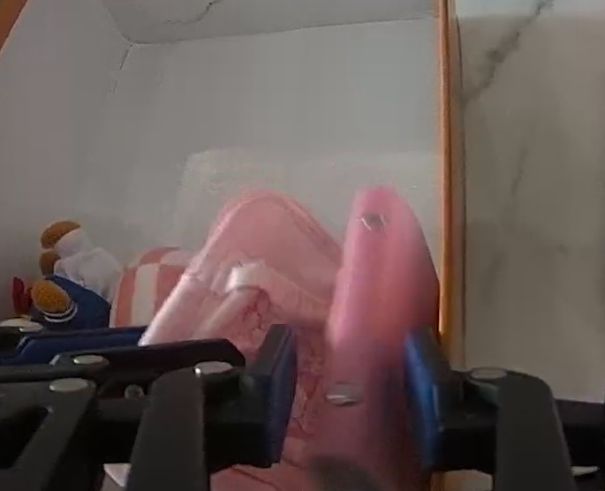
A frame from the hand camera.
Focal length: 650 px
<question>quick q: the spot at pixel column 110, row 31 under 0.2 m from the cam?</question>
<answer>no</answer>
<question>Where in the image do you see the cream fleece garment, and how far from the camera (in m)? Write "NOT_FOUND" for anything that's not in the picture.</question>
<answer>NOT_FOUND</answer>
<question>Find a white marble counter. Give the pixel, then the depth in m. Write "NOT_FOUND" for anything that's not in the picture.</question>
<answer>column 559, row 85, 0.322 m</answer>
